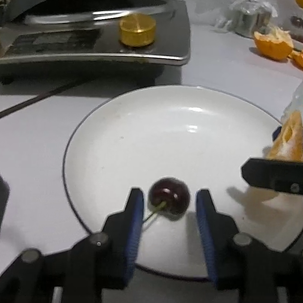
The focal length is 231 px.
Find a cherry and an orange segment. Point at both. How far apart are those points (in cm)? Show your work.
Cherry: pixel (170, 195), depth ~ 13.3 cm
Orange segment: pixel (289, 138), depth ~ 14.5 cm
Offset across the image ~ 9.0 cm
Depth offset = 14.5 - 13.3 = 1.2 cm
Total distance = sqrt(offset across the image**2 + depth offset**2) = sqrt(9.0**2 + 1.2**2) = 9.1 cm
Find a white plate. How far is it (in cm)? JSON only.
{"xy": [131, 136], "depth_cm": 20.2}
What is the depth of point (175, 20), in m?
0.291
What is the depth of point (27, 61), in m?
0.220
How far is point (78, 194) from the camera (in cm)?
13.1
